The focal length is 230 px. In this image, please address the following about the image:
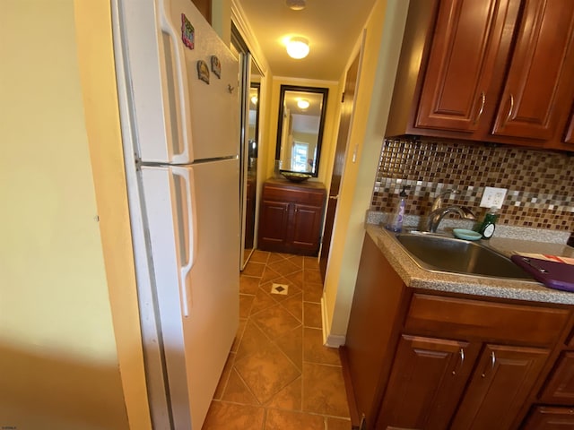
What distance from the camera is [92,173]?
1.99 ft

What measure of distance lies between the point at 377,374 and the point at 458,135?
1.12 metres

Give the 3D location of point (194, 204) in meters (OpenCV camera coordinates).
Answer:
(-0.32, -0.04, 0.79)

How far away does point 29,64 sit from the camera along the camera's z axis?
555mm

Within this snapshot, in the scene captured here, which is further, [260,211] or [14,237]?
[260,211]

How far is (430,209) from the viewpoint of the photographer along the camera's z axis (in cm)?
140

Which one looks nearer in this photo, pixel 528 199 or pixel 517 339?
pixel 517 339

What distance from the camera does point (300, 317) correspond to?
2004 millimetres

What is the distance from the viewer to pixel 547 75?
37.6 inches

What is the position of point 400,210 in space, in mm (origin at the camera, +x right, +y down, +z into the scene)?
(638, -28, 1307)

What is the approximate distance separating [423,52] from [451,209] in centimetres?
79

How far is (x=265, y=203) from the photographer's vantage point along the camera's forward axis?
9.59 ft

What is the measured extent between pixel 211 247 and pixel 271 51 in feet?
7.31

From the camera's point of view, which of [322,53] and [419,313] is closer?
[419,313]

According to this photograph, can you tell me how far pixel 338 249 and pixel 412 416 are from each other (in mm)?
958

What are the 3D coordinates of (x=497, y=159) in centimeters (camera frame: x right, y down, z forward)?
(120, -32, 132)

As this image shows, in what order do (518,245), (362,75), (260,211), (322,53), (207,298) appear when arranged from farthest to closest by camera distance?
1. (260,211)
2. (322,53)
3. (362,75)
4. (518,245)
5. (207,298)

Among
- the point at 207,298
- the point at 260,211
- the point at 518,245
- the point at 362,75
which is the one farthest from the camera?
the point at 260,211

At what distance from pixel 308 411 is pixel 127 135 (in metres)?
1.57

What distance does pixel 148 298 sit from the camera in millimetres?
832

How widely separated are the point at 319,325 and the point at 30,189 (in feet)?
6.24

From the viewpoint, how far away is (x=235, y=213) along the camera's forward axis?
4.57 feet

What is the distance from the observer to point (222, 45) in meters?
1.02
